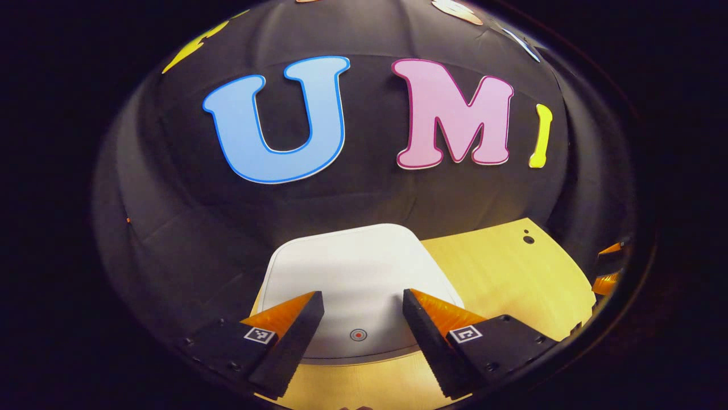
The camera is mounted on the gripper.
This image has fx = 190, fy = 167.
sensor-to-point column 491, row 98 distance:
28.5 cm.
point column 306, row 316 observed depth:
11.0 cm.
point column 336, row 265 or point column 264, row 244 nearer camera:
Point column 336, row 265.
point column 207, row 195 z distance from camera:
36.9 cm.
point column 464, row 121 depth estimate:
33.4 cm.
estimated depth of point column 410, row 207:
50.6 cm.
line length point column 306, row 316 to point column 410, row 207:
44.4 cm.
